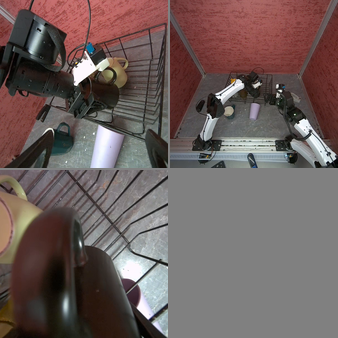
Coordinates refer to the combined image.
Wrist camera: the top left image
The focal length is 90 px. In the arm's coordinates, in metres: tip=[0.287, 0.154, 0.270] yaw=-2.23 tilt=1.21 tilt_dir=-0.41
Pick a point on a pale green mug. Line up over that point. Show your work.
Pale green mug: pixel (120, 72)
Spot straight below the gripper: (148, 154)
Error right in the image ≈ -0.012 m
Error up in the image ≈ 0.222 m
Image right, in the arm's axes = (cos(yaw), sin(yaw)) = (cos(-2.23), sin(-2.23)) = (-0.612, -0.790)
Image up, in the arm's axes = (-sin(yaw), cos(yaw)) = (0.790, -0.612)
Move = error right × image right + error up × image up = -0.012 × (-0.612, -0.790) + 0.222 × (0.790, -0.612) = (0.183, -0.126) m
Target = tip + move = (0.287, 0.154) + (0.183, -0.126) = (0.470, 0.028) m
Length of the move = √(0.183² + (-0.126)²) = 0.222 m
Lined up before moving (within 0.02 m)? 0.222 ≥ 0.02, so no
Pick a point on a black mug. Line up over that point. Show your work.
Black mug: pixel (105, 93)
Spot straight below the gripper: (148, 154)
Error right in the image ≈ -0.043 m
Error up in the image ≈ 0.117 m
Image right, in the arm's axes = (cos(yaw), sin(yaw)) = (cos(-2.23), sin(-2.23)) = (-0.612, -0.790)
Image up, in the arm's axes = (-sin(yaw), cos(yaw)) = (0.790, -0.612)
Move = error right × image right + error up × image up = -0.043 × (-0.612, -0.790) + 0.117 × (0.790, -0.612) = (0.119, -0.038) m
Target = tip + move = (0.287, 0.154) + (0.119, -0.038) = (0.406, 0.116) m
Length of the move = √(0.119² + (-0.038)²) = 0.125 m
Lined up before moving (within 0.02 m)? 0.125 ≥ 0.02, so no
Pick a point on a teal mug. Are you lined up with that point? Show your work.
Teal mug: pixel (62, 142)
Spot straight below the gripper: (148, 154)
Error right in the image ≈ -0.281 m
Error up in the image ≈ 0.036 m
Image right, in the arm's axes = (cos(yaw), sin(yaw)) = (cos(-2.23), sin(-2.23)) = (-0.612, -0.790)
Image up, in the arm's axes = (-sin(yaw), cos(yaw)) = (0.790, -0.612)
Move = error right × image right + error up × image up = -0.281 × (-0.612, -0.790) + 0.036 × (0.790, -0.612) = (0.200, 0.200) m
Target = tip + move = (0.287, 0.154) + (0.200, 0.200) = (0.487, 0.354) m
Length of the move = √(0.200² + 0.200²) = 0.283 m
Lined up (within 0.02 m)? 0.283 ≥ 0.02, so no
